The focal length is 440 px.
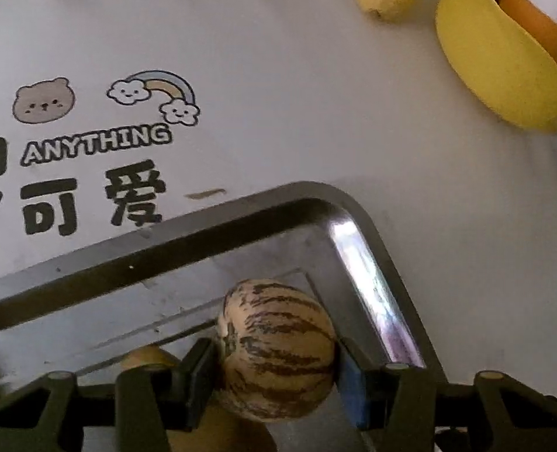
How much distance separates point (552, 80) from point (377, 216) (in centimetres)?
16.2

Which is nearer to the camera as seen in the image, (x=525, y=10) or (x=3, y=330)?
(x=3, y=330)

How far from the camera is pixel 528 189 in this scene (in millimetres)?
325

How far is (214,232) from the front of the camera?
0.717 feet

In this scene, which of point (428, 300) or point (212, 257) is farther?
point (428, 300)

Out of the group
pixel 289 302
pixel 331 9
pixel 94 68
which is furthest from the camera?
pixel 331 9

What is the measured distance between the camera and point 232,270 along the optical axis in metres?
0.223

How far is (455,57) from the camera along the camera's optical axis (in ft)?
1.044

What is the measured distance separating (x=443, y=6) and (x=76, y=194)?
0.314 meters

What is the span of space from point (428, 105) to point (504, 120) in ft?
0.302

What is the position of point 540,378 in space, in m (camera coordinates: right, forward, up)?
(0.194, 0.262, -0.110)

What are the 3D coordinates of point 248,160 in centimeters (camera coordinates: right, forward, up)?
(-1.7, 25.2, 3.9)

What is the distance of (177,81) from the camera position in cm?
25.7

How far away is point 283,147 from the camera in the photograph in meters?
0.263

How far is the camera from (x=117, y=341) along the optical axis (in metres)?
0.192

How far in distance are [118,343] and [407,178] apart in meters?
0.208

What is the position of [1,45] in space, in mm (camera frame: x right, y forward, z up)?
(-183, 227, 123)

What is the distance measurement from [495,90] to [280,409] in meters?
0.293

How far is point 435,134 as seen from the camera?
1.016 ft

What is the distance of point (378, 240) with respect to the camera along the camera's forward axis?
0.242 m

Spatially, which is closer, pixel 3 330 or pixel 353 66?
pixel 3 330

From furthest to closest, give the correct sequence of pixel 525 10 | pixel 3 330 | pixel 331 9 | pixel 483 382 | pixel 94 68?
pixel 331 9, pixel 525 10, pixel 94 68, pixel 3 330, pixel 483 382

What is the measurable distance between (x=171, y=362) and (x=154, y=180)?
0.101 metres
